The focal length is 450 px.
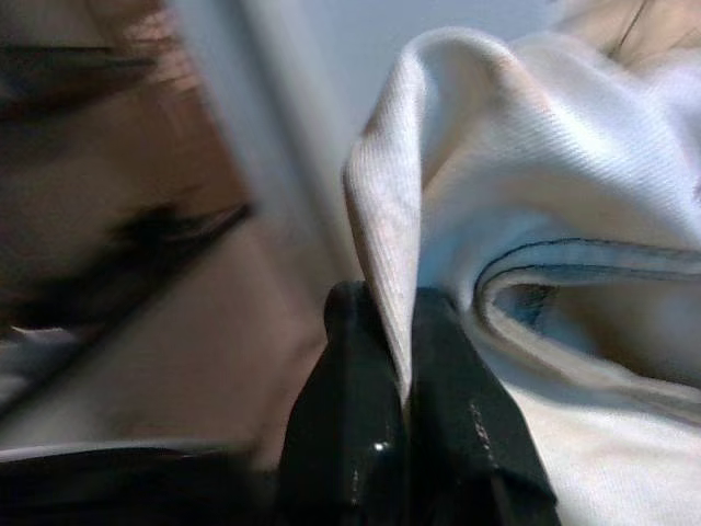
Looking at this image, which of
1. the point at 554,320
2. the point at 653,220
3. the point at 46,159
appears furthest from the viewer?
the point at 46,159

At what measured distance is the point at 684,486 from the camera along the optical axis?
8.8 centimetres

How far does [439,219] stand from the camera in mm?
87

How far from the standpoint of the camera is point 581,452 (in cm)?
9.1

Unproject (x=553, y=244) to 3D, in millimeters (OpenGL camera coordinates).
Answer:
(41, 4, -90)

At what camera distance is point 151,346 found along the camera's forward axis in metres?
0.861

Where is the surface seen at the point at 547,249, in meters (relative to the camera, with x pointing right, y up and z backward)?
(0.040, 0.003, -0.091)

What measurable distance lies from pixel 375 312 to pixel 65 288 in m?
0.973

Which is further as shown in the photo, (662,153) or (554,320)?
(554,320)

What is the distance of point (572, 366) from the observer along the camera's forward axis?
9.9 centimetres

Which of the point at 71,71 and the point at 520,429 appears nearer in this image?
the point at 520,429

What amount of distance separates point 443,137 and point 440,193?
0.40 inches

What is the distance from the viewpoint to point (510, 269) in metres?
0.094

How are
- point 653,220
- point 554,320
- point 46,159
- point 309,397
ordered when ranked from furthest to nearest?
1. point 46,159
2. point 554,320
3. point 653,220
4. point 309,397

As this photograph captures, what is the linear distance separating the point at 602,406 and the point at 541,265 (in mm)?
35

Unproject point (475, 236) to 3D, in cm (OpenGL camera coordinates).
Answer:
(2.5, 0.6, -8.9)

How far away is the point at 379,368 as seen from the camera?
0.206ft

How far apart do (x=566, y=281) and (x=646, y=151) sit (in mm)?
29

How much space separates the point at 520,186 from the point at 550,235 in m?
0.017

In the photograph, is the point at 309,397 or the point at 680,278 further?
the point at 680,278

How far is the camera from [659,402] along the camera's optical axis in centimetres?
9.9

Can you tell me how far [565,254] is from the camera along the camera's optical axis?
3.53 inches
